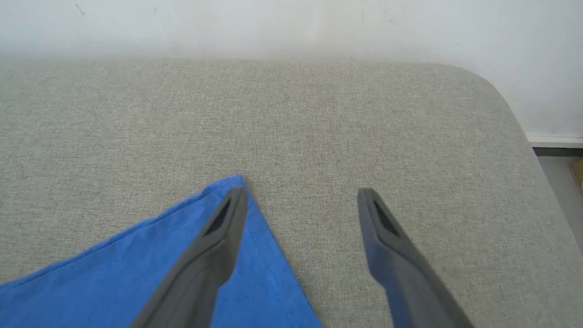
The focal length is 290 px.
Question: Where along the depth axis is the point at column 306, row 56, counting from the camera? Tell me briefly.
Answer: 18.3 inches.

Question: between the point at column 285, row 241 and the point at column 492, row 68 which is further from camera
Tell me briefly.
Answer: The point at column 492, row 68, I'd say.

Question: What is the true 3D distance from the point at column 243, row 149 to the point at column 492, row 68? Tell me briefly.
Answer: Close to 18.1 inches.

Question: Work out how far the point at column 243, row 149 is from the camera's viewpoint. Tell me briefly.
Answer: Approximately 10.8 inches.

Question: Please compute the straight-line distance between the point at column 306, row 56 and the point at column 285, row 241. Tell me briefly.
Answer: Best guess: 13.1 inches.

Question: Report the depth value at the point at column 248, row 312. Tell me briefly.
Answer: 8.1 inches.

